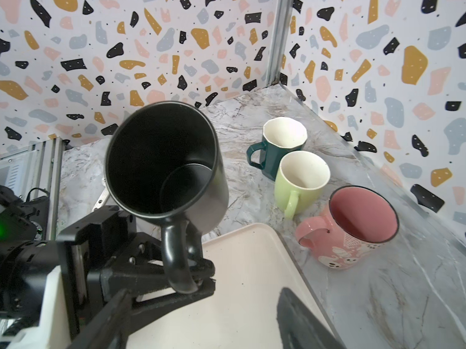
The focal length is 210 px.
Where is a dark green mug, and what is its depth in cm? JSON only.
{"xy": [284, 131], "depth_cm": 44.1}
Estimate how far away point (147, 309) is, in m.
0.150
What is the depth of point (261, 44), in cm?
65.9
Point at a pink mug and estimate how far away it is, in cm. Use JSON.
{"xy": [356, 223], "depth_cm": 34.5}
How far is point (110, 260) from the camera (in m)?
0.151
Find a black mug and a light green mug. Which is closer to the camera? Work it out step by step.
Black mug: pixel (167, 183), depth ≈ 20.6 cm
Light green mug: pixel (302, 178), depth ≈ 41.3 cm
Depths: 20.6 < 41.3
Closer to the camera: black mug
